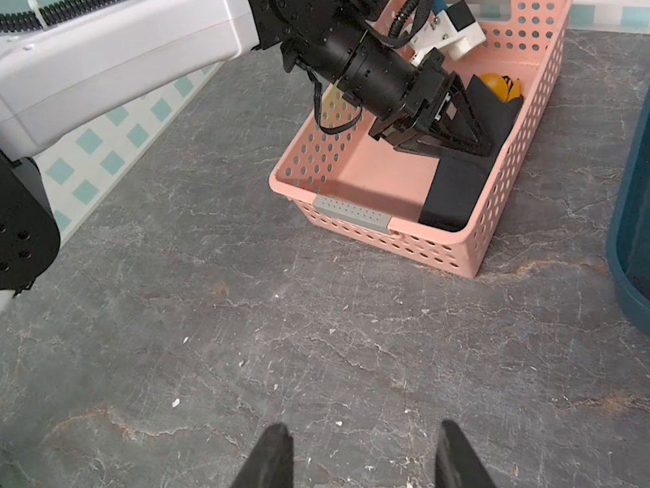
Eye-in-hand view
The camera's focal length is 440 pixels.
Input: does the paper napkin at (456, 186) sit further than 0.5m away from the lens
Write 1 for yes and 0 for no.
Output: 0
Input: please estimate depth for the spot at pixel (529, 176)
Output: 0.410m
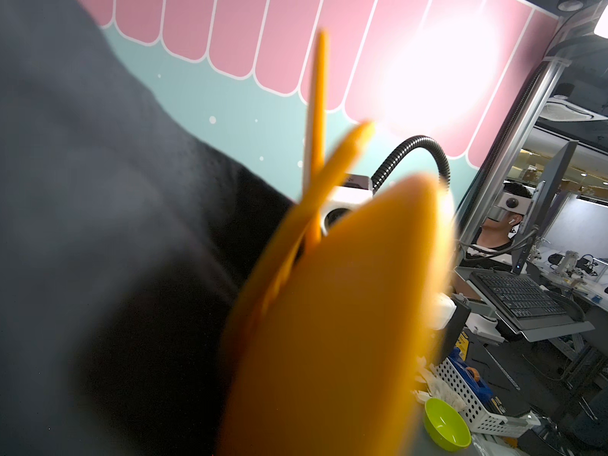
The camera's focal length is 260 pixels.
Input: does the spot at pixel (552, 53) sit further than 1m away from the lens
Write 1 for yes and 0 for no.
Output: 0
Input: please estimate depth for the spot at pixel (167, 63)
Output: 0.560m
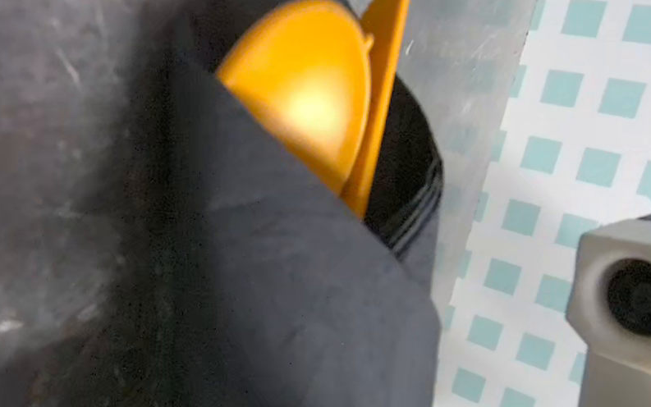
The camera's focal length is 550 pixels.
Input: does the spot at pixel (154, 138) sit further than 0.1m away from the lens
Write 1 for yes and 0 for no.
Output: 0
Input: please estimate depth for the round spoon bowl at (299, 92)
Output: 0.085m
